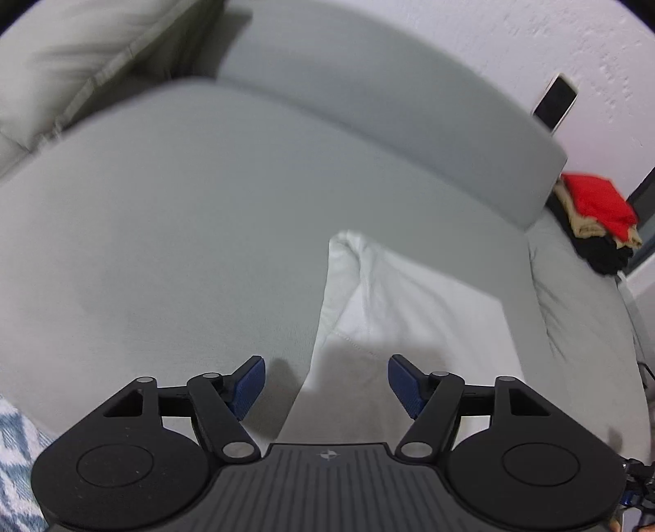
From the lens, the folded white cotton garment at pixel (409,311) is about 29.5 cm away.
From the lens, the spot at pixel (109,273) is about 20.7 cm away.
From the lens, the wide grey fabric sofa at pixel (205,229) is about 27.4 cm away.
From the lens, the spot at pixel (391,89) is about 51.9 cm away.
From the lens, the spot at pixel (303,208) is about 34.7 cm away.
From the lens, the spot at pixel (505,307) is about 39.6 cm away.
